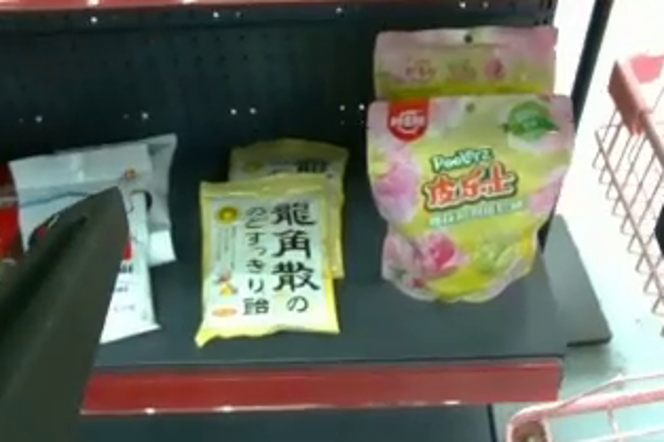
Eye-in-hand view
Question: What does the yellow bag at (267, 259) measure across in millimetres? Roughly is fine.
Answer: 119 mm

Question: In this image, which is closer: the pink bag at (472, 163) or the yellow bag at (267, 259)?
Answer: the pink bag

